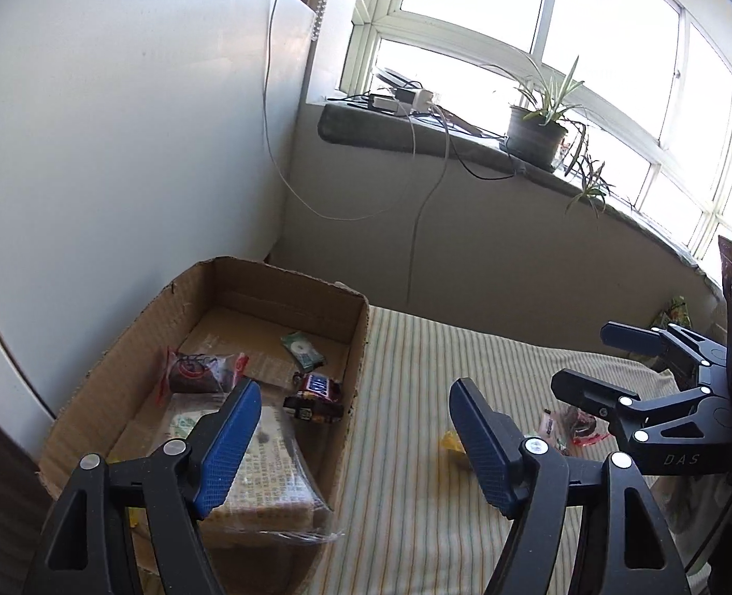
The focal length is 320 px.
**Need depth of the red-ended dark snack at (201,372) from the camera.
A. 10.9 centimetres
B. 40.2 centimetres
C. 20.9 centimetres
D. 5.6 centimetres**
C. 20.9 centimetres

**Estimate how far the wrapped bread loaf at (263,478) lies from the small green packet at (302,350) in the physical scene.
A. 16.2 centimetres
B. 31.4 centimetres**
A. 16.2 centimetres

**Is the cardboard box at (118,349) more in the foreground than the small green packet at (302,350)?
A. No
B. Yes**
B. Yes

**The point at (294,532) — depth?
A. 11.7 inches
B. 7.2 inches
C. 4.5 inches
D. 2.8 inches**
C. 4.5 inches

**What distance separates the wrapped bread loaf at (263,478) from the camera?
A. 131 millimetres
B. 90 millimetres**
A. 131 millimetres

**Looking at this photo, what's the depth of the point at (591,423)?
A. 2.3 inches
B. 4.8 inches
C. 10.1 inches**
C. 10.1 inches

